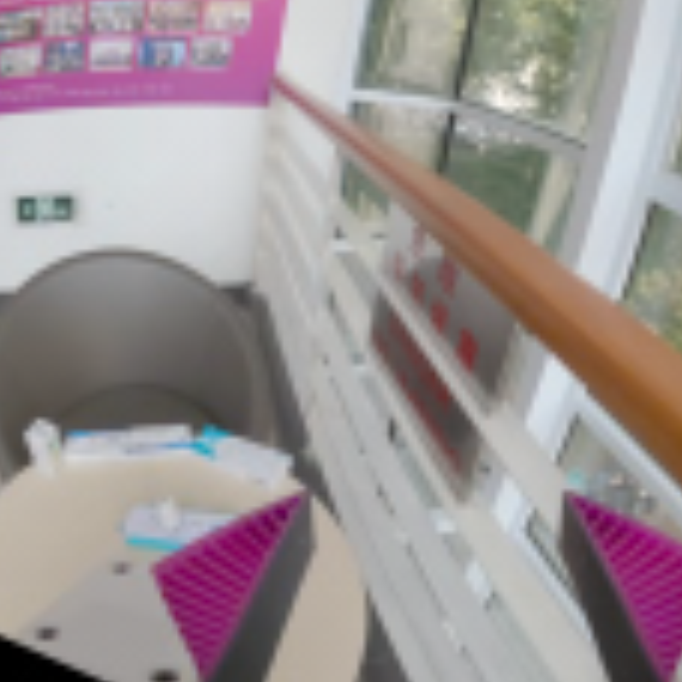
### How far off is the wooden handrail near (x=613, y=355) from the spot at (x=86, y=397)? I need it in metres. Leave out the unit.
1.39

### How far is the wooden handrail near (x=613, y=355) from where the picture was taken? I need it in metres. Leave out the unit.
0.35

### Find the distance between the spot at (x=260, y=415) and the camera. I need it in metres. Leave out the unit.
1.29

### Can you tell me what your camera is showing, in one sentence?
My gripper's two magenta-faced fingers are over a round, pale table with a few white and blue packs on it, beside a curved grey seat and a white railing near tall windows.

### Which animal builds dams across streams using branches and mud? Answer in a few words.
The beaver

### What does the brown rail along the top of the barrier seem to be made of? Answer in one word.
Wood

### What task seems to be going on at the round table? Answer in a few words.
Possibly picking up or tidying small packs

